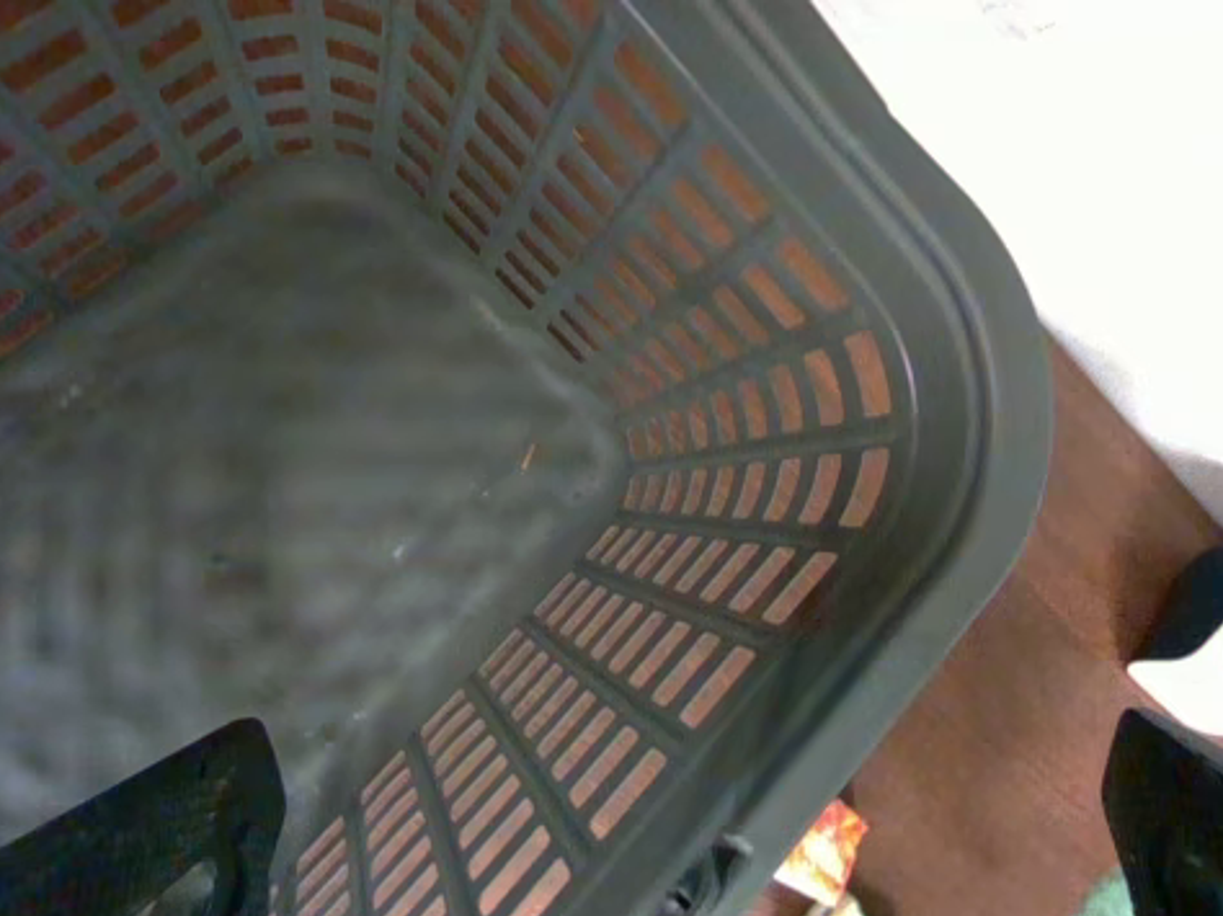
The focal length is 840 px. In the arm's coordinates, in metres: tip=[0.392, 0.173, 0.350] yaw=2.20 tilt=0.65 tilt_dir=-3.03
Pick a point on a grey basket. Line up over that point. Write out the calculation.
Grey basket: at (499, 465)
Going straight down, the gripper lands at: (456, 597)
Offset right in the image: about 0.018 m
Offset up in the image: about 0.065 m
Image right, in the arm's axes = (cos(yaw), sin(yaw)) = (cos(2.20), sin(2.20)) = (-0.589, 0.808)
Image up, in the arm's axes = (-sin(yaw), cos(yaw)) = (-0.808, -0.589)
Move = offset right * image right + offset up * image up = 0.018 * (-0.589, 0.808) + 0.065 * (-0.808, -0.589) = (-0.063, -0.024) m
Goal = tip + move = (0.392, 0.173) + (-0.063, -0.024) = (0.329, 0.149) m
Distance to move = sqrt((-0.063)^2 + (-0.024)^2) = 0.067 m
Lined up before moving (within 0.02 m)? 0.067 >= 0.02, so no
